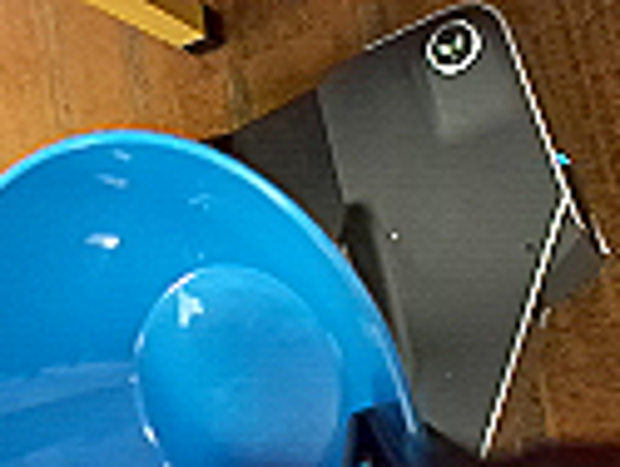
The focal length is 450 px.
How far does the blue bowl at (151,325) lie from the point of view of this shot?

around 191 mm

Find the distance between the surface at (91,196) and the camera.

around 150 mm

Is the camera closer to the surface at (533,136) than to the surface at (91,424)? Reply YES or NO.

NO

